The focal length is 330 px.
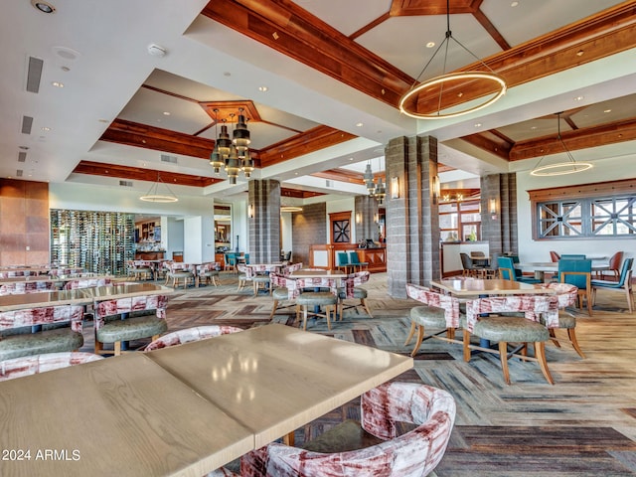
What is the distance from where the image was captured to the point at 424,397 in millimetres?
1055

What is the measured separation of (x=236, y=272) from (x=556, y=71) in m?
11.5

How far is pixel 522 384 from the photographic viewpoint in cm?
274

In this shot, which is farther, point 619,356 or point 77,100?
point 77,100

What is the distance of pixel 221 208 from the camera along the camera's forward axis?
53.6 ft

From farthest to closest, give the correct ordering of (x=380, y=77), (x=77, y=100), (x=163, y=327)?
(x=380, y=77) → (x=77, y=100) → (x=163, y=327)

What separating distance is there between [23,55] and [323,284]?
13.8 feet

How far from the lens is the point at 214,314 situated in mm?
5566

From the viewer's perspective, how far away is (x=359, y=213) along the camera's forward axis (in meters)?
14.0

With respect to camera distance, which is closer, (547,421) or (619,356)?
(547,421)

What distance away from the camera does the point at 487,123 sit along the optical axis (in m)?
5.85

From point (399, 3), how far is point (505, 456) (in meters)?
4.35

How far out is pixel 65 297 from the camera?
9.55ft

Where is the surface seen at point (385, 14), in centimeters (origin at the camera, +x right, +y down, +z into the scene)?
(81, -269, 391)

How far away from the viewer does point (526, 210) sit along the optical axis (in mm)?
9633

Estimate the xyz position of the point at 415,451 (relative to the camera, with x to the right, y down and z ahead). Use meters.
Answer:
(0.22, 0.48, 0.73)

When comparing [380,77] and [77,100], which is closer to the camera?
[77,100]

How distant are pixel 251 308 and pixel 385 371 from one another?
5.14 m

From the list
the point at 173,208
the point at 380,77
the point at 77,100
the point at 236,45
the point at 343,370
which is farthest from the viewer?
the point at 173,208

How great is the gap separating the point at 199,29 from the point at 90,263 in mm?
11020

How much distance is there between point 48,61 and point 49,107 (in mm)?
1468

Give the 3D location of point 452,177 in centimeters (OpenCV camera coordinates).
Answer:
(448, -204, 1084)

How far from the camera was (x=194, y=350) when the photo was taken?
1387 mm
